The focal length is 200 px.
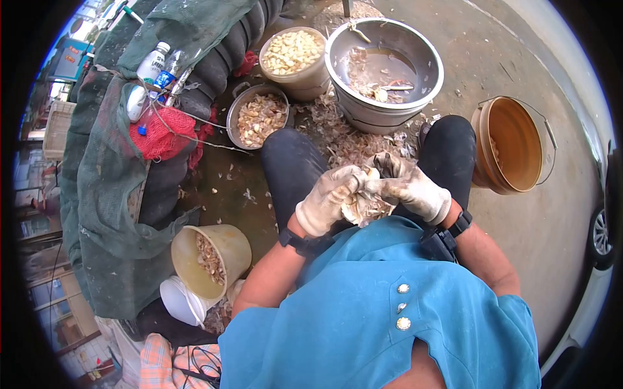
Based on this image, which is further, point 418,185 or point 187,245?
point 187,245

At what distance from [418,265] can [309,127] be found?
0.727 m

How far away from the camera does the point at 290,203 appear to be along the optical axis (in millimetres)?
400

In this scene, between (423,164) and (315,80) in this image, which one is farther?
(315,80)

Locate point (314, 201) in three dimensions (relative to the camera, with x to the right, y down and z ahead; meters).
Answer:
(-0.006, 0.004, 0.298)

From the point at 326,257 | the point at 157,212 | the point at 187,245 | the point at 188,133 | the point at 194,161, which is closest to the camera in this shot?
the point at 326,257

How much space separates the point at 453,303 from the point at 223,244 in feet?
2.439

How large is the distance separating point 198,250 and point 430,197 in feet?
3.125

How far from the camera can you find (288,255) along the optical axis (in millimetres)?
312

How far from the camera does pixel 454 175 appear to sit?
32.6 centimetres

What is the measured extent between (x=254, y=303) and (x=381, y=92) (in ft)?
1.875

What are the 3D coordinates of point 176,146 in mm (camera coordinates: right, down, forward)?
(-374, -137, 417)

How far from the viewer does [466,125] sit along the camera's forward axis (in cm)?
30.8

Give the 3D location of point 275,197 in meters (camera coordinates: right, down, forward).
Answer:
(-0.093, -0.002, 0.422)

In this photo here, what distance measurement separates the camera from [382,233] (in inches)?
13.16

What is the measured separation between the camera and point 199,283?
0.747m

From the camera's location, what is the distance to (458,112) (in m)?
0.702

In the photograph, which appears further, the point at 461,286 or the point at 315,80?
the point at 315,80

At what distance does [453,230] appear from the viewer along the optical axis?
25.4cm

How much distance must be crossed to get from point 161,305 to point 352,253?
995 mm

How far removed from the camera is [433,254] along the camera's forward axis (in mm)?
263

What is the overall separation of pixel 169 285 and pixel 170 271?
89mm

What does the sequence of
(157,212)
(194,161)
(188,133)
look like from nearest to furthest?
1. (188,133)
2. (157,212)
3. (194,161)
